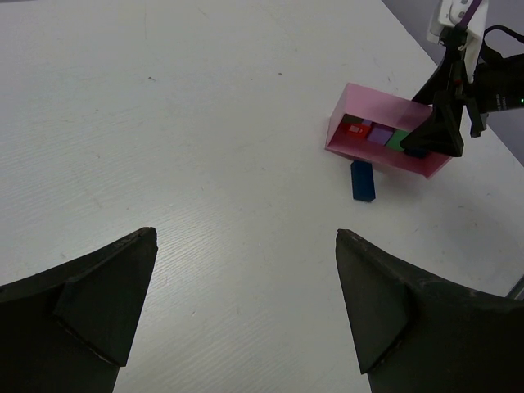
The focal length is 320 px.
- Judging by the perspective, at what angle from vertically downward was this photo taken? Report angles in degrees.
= 31
